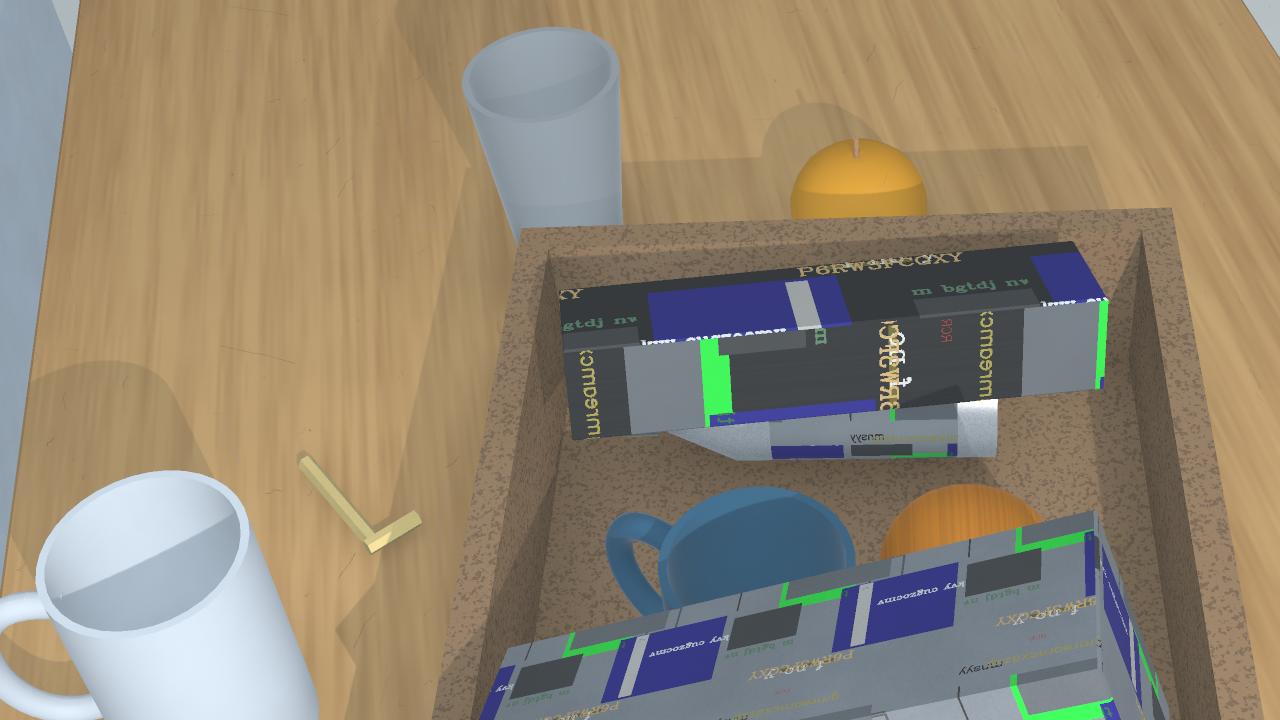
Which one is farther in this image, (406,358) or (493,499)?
(406,358)

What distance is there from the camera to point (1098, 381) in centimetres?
69.6

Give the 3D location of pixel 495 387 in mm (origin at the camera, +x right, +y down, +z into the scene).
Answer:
(-55, 10, 717)

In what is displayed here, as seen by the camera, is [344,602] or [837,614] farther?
[344,602]

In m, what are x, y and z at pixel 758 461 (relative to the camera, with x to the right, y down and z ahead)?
(0.048, 0.041, 0.772)

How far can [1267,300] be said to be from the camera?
80.9 cm

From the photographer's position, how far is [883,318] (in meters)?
0.679

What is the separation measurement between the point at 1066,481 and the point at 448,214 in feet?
1.075

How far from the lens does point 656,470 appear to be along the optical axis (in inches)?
30.51

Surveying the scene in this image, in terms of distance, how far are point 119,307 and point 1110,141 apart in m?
0.471

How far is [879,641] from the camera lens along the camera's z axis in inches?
20.72

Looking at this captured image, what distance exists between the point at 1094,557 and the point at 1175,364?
18.8 centimetres

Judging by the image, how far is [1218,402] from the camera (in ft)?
2.532

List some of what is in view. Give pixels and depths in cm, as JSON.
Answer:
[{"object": "hex key", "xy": [353, 514], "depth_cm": 77.2}, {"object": "box", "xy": [832, 339], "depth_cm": 68.0}]

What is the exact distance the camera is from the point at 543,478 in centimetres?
74.8

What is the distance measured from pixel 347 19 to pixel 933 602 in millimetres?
614

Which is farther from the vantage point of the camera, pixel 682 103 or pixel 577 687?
pixel 682 103

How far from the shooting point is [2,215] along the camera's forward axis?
1443 millimetres
